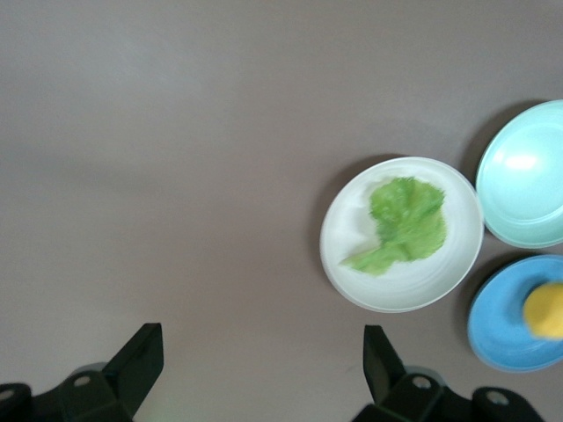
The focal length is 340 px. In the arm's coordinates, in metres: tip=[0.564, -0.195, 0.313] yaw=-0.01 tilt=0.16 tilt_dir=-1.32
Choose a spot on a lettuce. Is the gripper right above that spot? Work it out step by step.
Lettuce: at (399, 221)
Where the gripper would land: (266, 204)
Gap right in the picture ≈ 0.184 m
Gap up in the picture ≈ -0.025 m
Picture right, in the arm's axes = (cos(yaw), sin(yaw)) = (cos(-0.01), sin(-0.01)) = (1.000, -0.010)
Picture up, in the arm's axes = (-sin(yaw), cos(yaw)) = (0.010, 1.000)
Move = gap right × picture right + gap up × picture up = 0.184 × (1.000, -0.010) + (-0.025) × (0.010, 1.000) = (0.184, -0.027) m
Goal = tip + move = (0.564, -0.195) + (0.184, -0.027) = (0.748, -0.222) m
Distance to move = √(0.184² + (-0.027)²) = 0.186 m
Lined up (within 0.02 m)? 0.186 ≥ 0.02, so no
